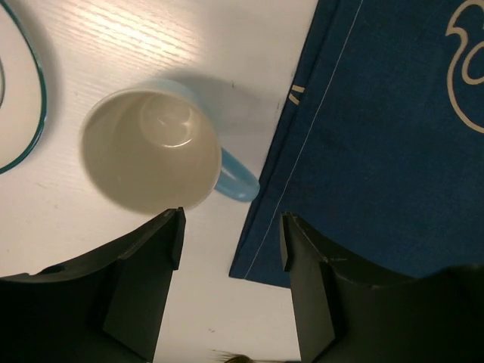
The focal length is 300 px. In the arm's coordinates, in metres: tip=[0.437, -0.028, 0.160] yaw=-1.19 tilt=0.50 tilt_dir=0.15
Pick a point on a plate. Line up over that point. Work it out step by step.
Plate: pixel (23, 87)
Where the gripper would land: (223, 177)
Gap right in the image ≈ -0.159 m
Gap up in the image ≈ 0.052 m
Image right, in the arm's axes = (cos(yaw), sin(yaw)) = (cos(-1.19), sin(-1.19)) = (0.372, -0.928)
Image up, in the arm's axes = (-sin(yaw), cos(yaw)) = (0.928, 0.372)
Move = gap right × image right + gap up × image up = -0.159 × (0.372, -0.928) + 0.052 × (0.928, 0.372) = (-0.011, 0.167) m
Goal = tip + move = (0.437, -0.028) + (-0.011, 0.167) = (0.426, 0.139) m
Length of the move = √((-0.011)² + 0.167²) = 0.167 m
Already lined up (within 0.02 m)? 0.167 ≥ 0.02, so no
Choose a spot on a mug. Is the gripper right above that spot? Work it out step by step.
Mug: pixel (153, 155)
Where the gripper would land: (223, 177)
Gap right in the image ≈ -0.057 m
Gap up in the image ≈ -0.004 m
Image right, in the arm's axes = (cos(yaw), sin(yaw)) = (cos(-1.19), sin(-1.19)) = (0.372, -0.928)
Image up, in the arm's axes = (-sin(yaw), cos(yaw)) = (0.928, 0.372)
Move = gap right × image right + gap up × image up = -0.057 × (0.372, -0.928) + (-0.004) × (0.928, 0.372) = (-0.025, 0.051) m
Goal = tip + move = (0.437, -0.028) + (-0.025, 0.051) = (0.412, 0.023) m
Length of the move = √((-0.025)² + 0.051²) = 0.057 m
Lined up (within 0.02 m)? 0.057 ≥ 0.02, so no
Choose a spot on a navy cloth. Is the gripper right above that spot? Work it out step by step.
Navy cloth: pixel (375, 159)
Where the gripper would land: (223, 177)
Gap right in the image ≈ 0.160 m
Gap up in the image ≈ -0.019 m (measured parallel to the ground, though from here the point appears above the landing spot)
Image right, in the arm's axes = (cos(yaw), sin(yaw)) = (cos(-1.19), sin(-1.19)) = (0.372, -0.928)
Image up, in the arm's axes = (-sin(yaw), cos(yaw)) = (0.928, 0.372)
Move = gap right × image right + gap up × image up = 0.160 × (0.372, -0.928) + (-0.019) × (0.928, 0.372) = (0.042, -0.156) m
Goal = tip + move = (0.437, -0.028) + (0.042, -0.156) = (0.479, -0.184) m
Length of the move = √(0.042² + (-0.156)²) = 0.162 m
Lined up (within 0.02 m)? 0.162 ≥ 0.02, so no
